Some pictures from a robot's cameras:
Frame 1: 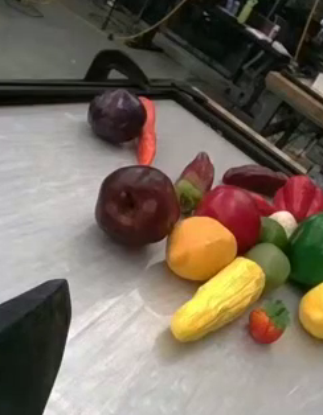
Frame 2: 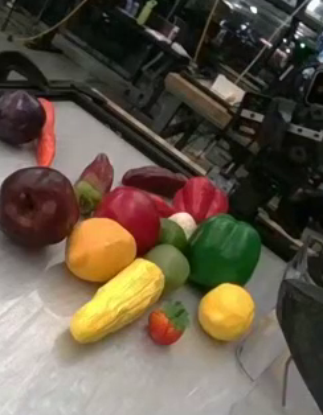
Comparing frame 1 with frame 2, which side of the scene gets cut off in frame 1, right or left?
Right
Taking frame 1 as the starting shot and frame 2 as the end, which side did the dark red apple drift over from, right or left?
Right
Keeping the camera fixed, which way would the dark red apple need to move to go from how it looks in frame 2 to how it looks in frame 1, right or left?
Right
